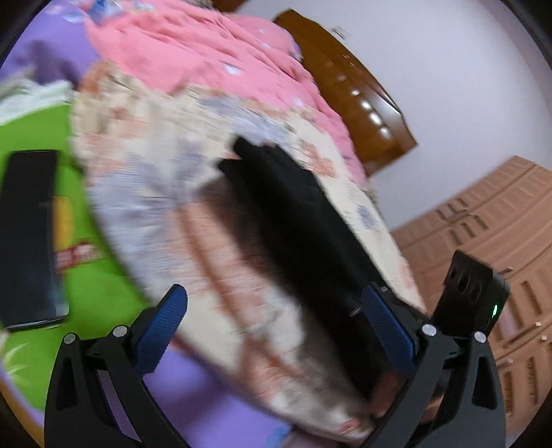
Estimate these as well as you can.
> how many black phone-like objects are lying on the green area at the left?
there's one black phone-like object on the green area.
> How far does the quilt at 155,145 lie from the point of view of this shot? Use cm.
I'd estimate 16.6 centimeters.
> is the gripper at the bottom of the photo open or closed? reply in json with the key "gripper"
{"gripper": "open"}
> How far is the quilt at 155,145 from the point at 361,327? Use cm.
They're about 25.8 centimeters apart.
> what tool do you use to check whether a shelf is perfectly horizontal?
a spirit level
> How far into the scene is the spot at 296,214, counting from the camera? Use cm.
18.8 centimeters, roughly.
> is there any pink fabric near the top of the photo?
yes, there's a bunched-up pink fabric near the top.
